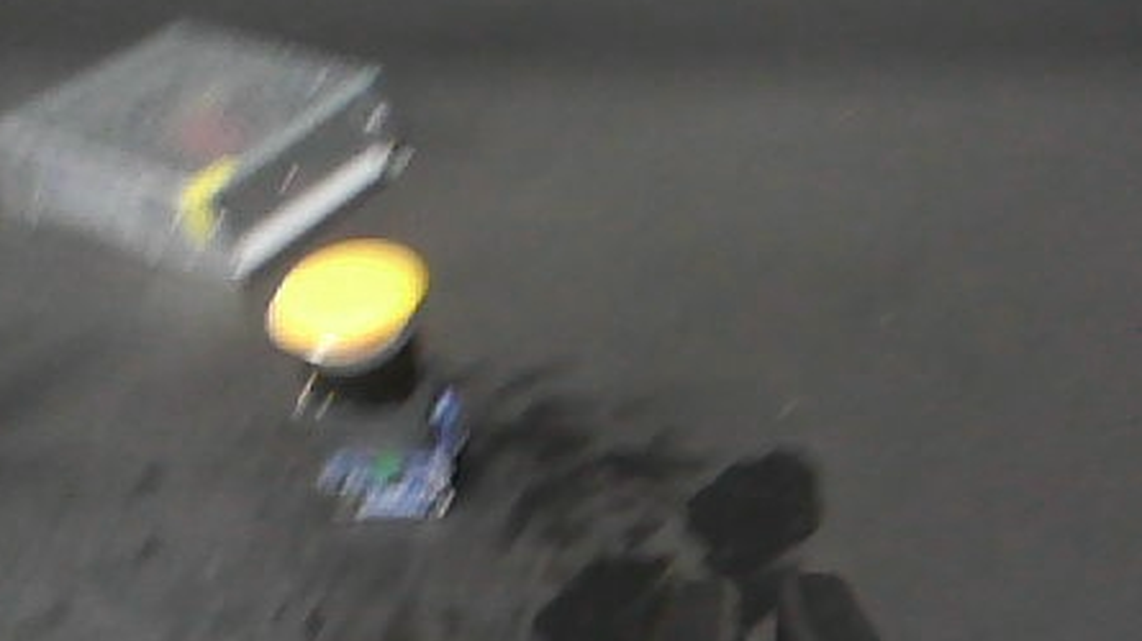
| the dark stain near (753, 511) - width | 4 centimetres |
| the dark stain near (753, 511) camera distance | 38 centimetres |
